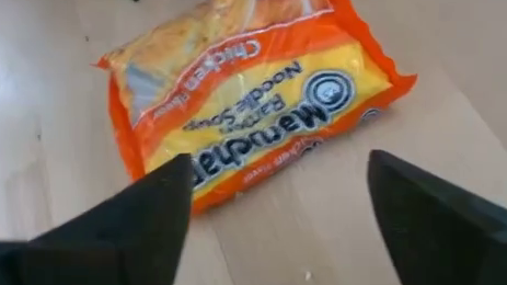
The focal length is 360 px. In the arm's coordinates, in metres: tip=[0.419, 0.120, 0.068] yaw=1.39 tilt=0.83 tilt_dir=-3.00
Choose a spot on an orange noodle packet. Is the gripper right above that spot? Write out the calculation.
Orange noodle packet: pixel (260, 75)
Where the gripper would land: (313, 206)
Gap right in the picture: about -0.017 m
Gap up in the picture: about 0.057 m
Picture right, in the arm's axes = (cos(yaw), sin(yaw)) = (cos(1.39), sin(1.39)) = (0.180, 0.984)
Picture up, in the arm's axes = (-sin(yaw), cos(yaw)) = (-0.984, 0.180)
Move = gap right * picture right + gap up * picture up = -0.017 * (0.180, 0.984) + 0.057 * (-0.984, 0.180) = (-0.059, -0.006) m
Target = tip + move = (0.419, 0.120) + (-0.059, -0.006) = (0.360, 0.114) m
Length of the move = sqrt((-0.059)^2 + (-0.006)^2) = 0.059 m
Lined up (within 0.02 m)? 0.059 >= 0.02, so no
